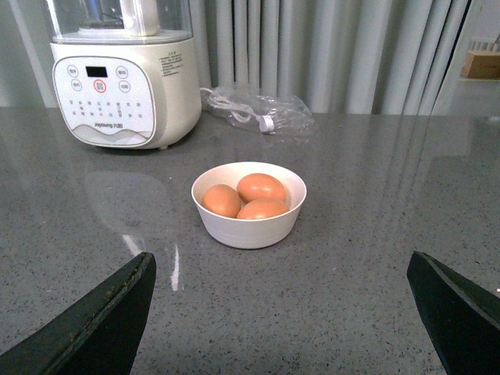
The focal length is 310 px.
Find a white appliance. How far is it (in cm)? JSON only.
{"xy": [126, 74], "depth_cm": 42.5}
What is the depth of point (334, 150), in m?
0.531
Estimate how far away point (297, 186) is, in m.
0.339
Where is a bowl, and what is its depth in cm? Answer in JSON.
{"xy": [238, 233], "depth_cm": 29.1}
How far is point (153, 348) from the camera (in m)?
0.221
